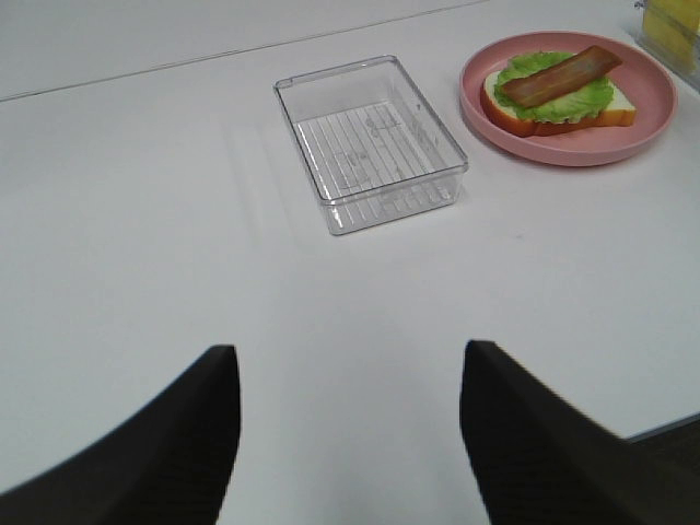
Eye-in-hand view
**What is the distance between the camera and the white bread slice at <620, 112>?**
About 53.4 cm.

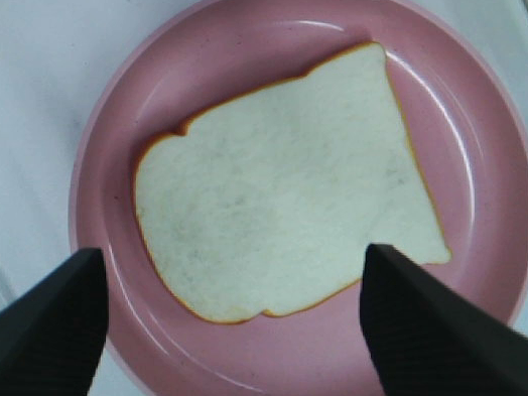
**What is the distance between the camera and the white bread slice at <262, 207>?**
About 22.1 cm.

